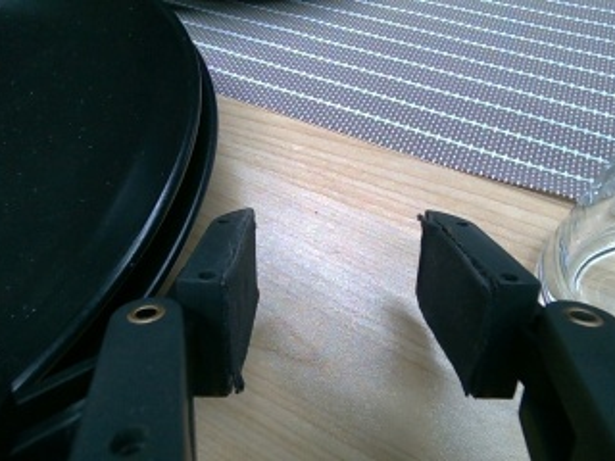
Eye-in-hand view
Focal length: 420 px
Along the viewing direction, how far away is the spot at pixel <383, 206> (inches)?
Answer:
5.3
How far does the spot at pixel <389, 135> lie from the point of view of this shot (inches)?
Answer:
6.0
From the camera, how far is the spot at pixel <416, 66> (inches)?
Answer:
6.9
